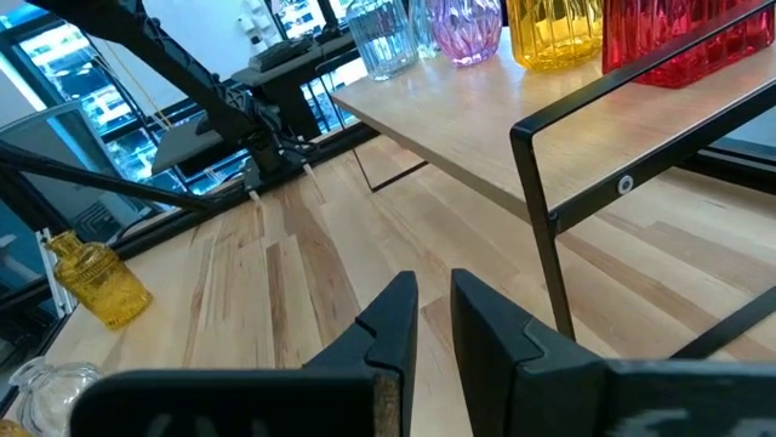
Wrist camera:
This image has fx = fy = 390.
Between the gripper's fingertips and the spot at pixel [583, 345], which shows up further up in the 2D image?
The gripper's fingertips
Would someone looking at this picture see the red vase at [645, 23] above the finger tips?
Yes
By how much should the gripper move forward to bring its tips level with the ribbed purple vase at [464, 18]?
~27.8 cm
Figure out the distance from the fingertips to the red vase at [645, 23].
~17.6 cm
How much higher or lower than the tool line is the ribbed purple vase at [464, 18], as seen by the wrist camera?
Up by 9.9 cm
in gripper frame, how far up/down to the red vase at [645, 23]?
Up by 7.8 cm
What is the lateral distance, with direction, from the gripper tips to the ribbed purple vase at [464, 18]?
Right by 4.9 cm
